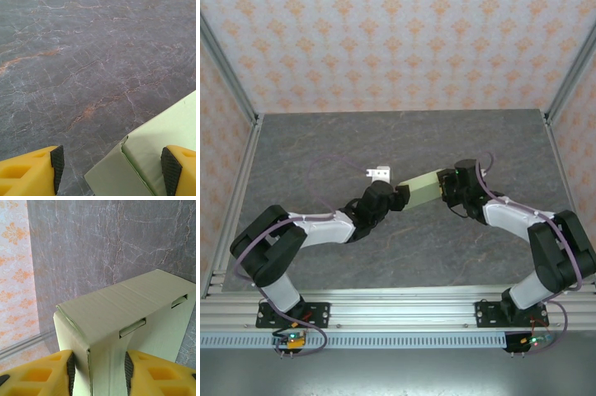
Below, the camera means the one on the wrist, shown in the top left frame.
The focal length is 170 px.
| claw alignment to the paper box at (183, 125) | 46 millimetres right and 3 millimetres up. |
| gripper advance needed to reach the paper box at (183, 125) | 22 millimetres. |
